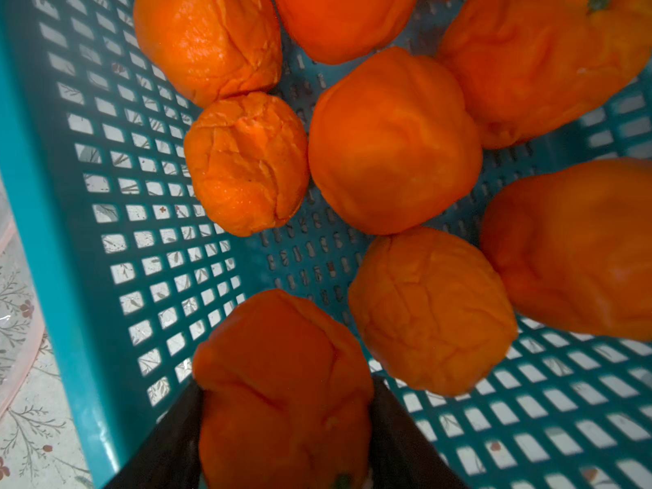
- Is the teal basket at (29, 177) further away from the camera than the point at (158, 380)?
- No
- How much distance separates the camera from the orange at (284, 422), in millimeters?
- 69 millimeters.
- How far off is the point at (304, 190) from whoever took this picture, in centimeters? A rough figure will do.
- Approximately 14 centimeters.
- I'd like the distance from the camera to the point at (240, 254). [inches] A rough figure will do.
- About 6 inches.
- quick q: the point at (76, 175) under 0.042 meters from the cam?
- No
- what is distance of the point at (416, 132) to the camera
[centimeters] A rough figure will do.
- Maybe 10 centimeters.
